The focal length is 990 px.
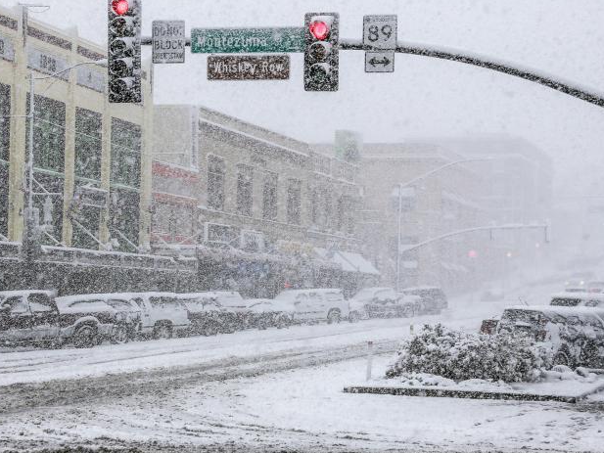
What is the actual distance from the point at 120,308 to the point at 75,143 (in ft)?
41.0

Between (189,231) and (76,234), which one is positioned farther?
(189,231)

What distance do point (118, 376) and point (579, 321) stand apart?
995 cm

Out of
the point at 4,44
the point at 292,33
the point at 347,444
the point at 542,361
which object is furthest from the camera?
the point at 4,44

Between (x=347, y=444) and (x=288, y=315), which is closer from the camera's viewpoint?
(x=347, y=444)

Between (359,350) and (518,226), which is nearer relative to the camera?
(359,350)

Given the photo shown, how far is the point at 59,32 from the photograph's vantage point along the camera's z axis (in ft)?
137

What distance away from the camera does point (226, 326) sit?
39073mm

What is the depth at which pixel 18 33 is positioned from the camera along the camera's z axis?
3904 centimetres

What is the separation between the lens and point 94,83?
146ft

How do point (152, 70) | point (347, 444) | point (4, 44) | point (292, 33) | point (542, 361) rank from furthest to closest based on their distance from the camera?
1. point (152, 70)
2. point (4, 44)
3. point (542, 361)
4. point (292, 33)
5. point (347, 444)

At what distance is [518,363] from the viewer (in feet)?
59.2

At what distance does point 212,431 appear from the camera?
41.6 feet

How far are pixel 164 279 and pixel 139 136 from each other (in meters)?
6.98

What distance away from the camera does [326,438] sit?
12.2 meters

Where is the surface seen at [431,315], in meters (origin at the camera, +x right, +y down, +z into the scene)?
(7.36, 5.08, 56.28)

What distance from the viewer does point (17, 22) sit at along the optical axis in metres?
39.1

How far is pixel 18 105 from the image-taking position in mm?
38730

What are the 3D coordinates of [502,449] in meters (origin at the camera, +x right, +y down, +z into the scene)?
(2.34, 2.60, 11.48)

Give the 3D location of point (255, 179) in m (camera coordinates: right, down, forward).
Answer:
(-2.72, -2.73, 57.71)

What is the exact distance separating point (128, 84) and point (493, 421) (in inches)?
279

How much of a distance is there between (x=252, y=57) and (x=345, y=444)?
6409mm

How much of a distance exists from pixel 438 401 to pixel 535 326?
5.70 meters
